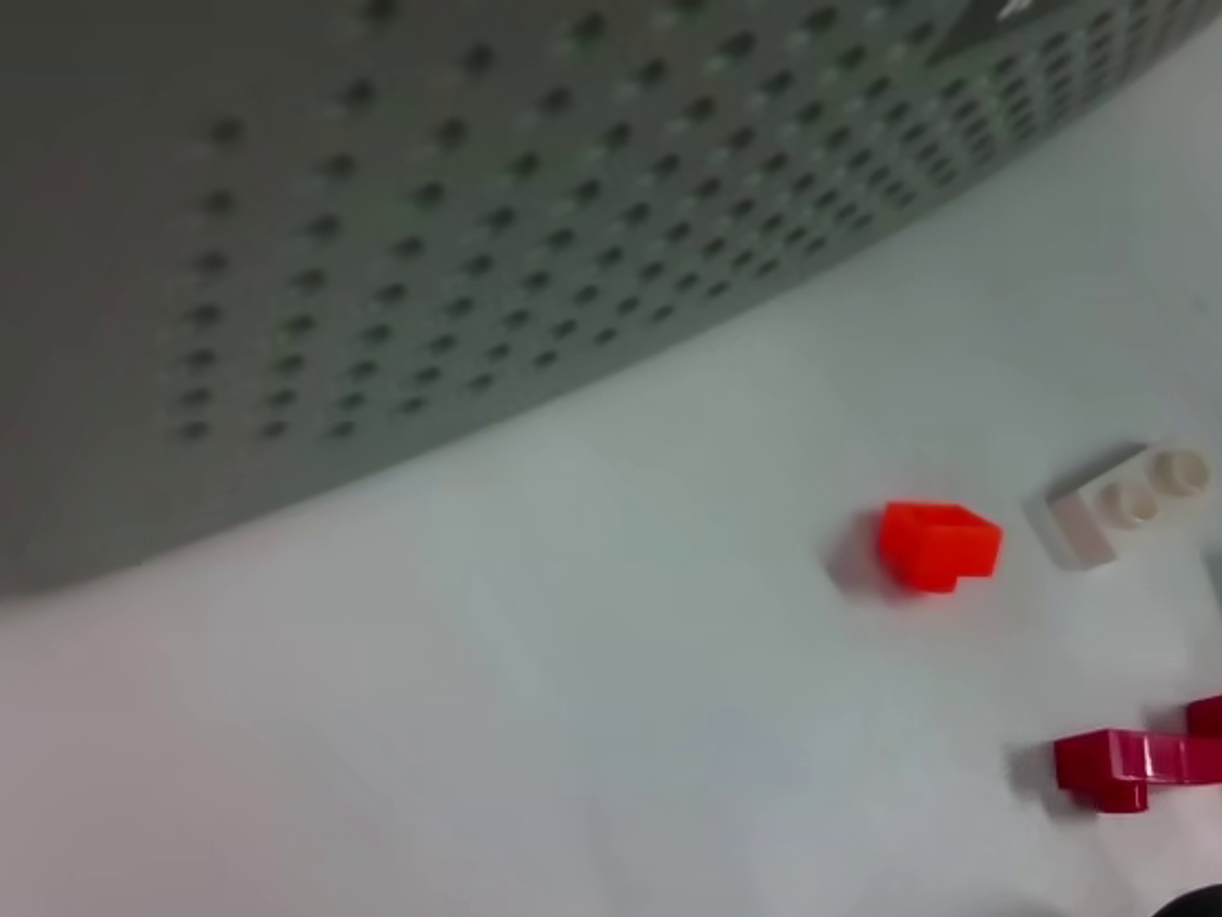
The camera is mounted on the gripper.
Is the red block at <935, 546> less wide than 50 millimetres? Answer: yes
Horizontal centring check: should the red block at <935, 546> move left or right, with the camera held still? Answer: left
